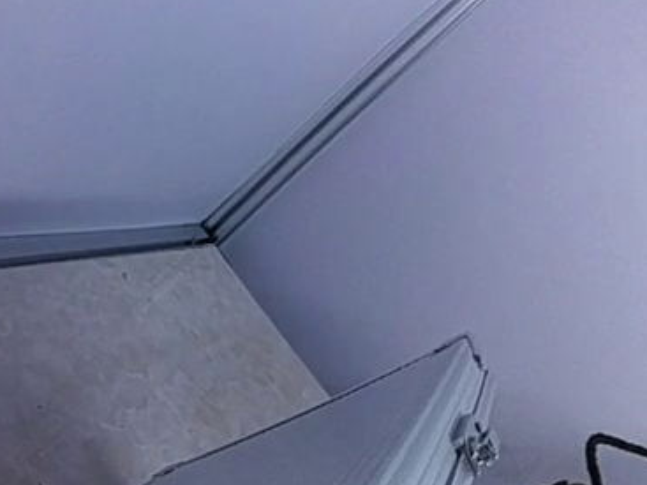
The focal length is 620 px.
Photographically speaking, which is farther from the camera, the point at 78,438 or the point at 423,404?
the point at 78,438

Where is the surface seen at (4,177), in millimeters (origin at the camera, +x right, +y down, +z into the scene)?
(-221, -44, 393)

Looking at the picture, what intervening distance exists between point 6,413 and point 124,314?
176 mm

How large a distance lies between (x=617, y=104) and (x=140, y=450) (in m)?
0.61

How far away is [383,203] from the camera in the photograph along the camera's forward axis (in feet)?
2.47

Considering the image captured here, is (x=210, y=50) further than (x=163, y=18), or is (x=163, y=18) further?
(x=210, y=50)

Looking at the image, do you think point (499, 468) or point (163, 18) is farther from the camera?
point (499, 468)

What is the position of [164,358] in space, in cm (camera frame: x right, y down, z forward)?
(-13.4, 10.0, 51.3)

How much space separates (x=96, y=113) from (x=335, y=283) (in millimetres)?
427

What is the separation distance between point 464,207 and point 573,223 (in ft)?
0.43

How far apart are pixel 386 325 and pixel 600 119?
0.35m

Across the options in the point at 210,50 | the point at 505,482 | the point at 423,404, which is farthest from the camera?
the point at 505,482

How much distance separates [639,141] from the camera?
0.65 m

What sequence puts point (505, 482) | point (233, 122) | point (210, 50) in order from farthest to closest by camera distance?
point (505, 482), point (233, 122), point (210, 50)

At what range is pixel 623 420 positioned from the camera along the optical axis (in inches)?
26.18

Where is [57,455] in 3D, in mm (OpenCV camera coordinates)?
(-165, 135, 350)

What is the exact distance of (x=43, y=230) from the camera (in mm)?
499

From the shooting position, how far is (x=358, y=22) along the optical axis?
589mm

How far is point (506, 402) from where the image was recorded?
71.2 cm

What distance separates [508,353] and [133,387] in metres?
0.45

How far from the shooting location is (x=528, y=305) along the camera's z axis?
700mm

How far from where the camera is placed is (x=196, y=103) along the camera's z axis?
506 mm

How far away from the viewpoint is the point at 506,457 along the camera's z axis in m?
0.71
